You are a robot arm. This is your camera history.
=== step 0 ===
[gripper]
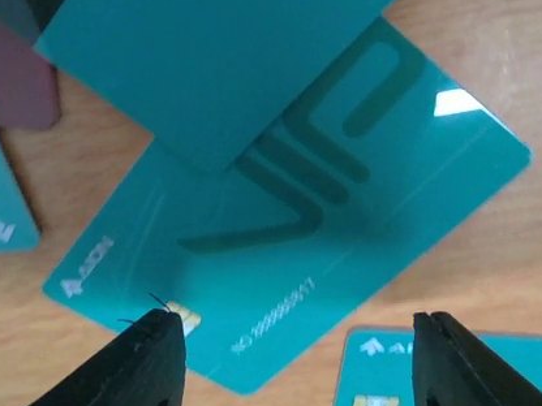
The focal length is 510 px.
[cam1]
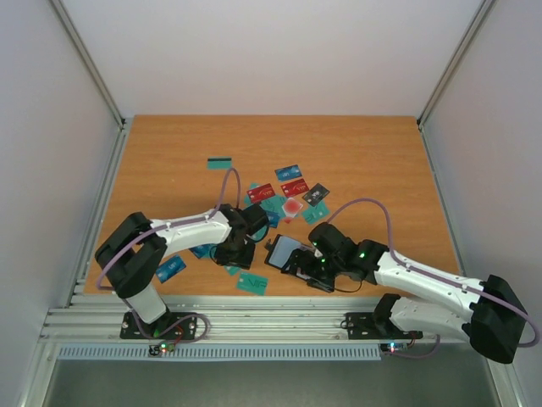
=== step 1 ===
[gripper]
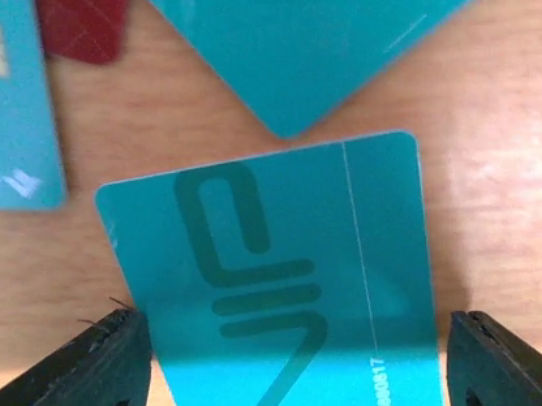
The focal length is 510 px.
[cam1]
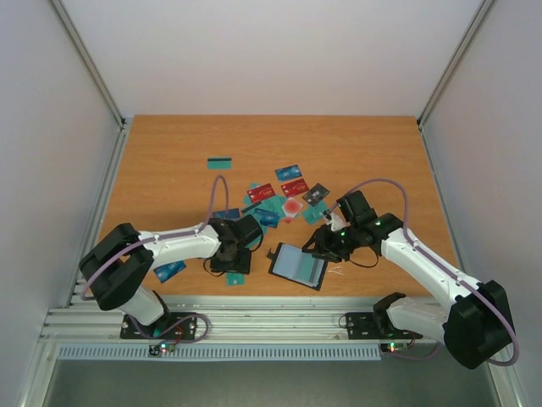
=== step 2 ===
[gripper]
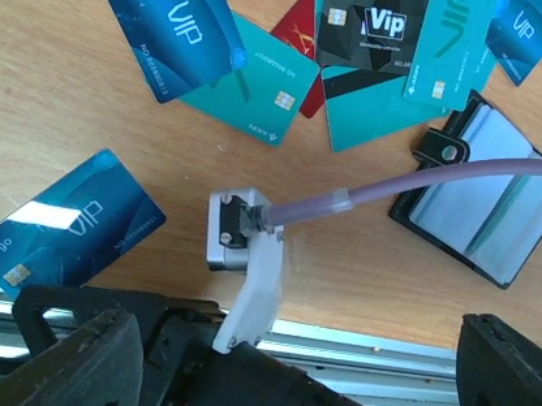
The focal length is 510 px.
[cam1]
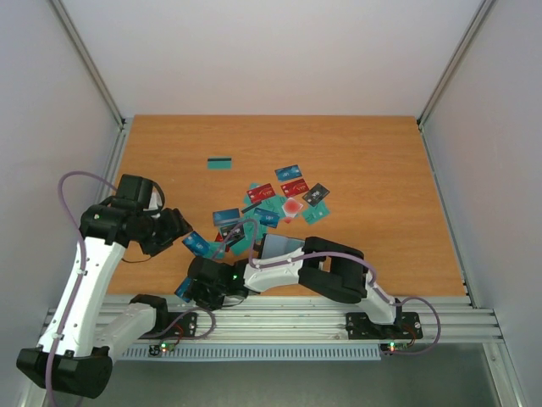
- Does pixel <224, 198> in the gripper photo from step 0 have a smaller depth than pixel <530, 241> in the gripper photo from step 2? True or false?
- true
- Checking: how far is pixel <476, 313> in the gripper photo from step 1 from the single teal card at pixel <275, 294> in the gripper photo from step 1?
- 3.6 centimeters
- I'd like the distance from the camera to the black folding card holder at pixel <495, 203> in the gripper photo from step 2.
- 37.2 centimeters
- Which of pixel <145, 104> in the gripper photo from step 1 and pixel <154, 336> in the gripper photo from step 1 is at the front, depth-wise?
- pixel <145, 104> in the gripper photo from step 1
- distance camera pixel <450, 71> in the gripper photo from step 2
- 32.1 centimeters
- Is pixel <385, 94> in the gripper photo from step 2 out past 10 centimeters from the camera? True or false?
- true
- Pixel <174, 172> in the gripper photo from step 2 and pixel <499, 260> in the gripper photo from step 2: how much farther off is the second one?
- 11.7 centimeters
